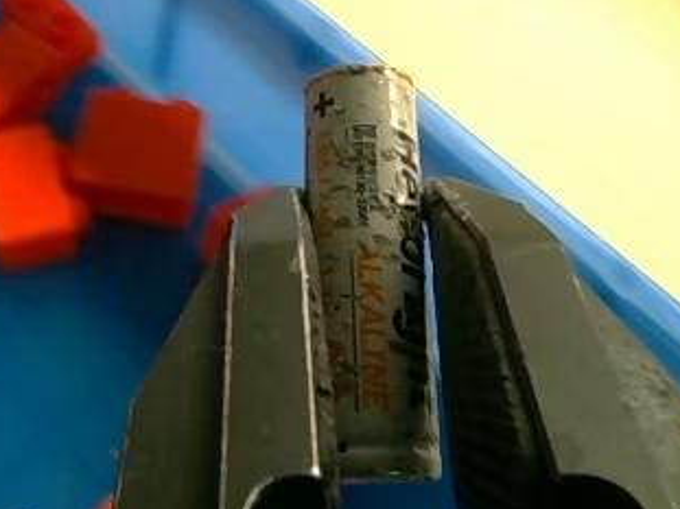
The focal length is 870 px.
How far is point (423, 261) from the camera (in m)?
0.094
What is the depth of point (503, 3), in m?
0.296
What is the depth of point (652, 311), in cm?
15.7
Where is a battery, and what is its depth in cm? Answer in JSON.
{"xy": [364, 114], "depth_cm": 10.1}
